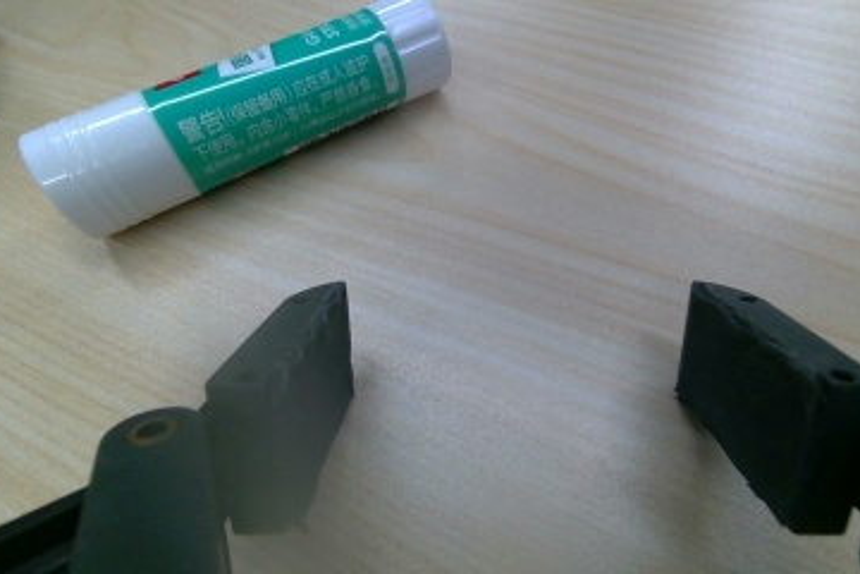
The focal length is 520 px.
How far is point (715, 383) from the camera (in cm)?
8.4
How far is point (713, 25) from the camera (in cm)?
17.0
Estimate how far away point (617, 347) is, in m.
0.114
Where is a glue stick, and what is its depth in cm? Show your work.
Position in the image: (235, 113)
Opposite edges: (45, 192), (444, 39)
Size in the image = sqrt((444 - 45)**2 + (192 - 39)**2) = 427 px
Actual size ~ 9.7 cm
Depth = focal length * actual size / size in the image = 520 * 9.7 / 427 = 11.8 cm
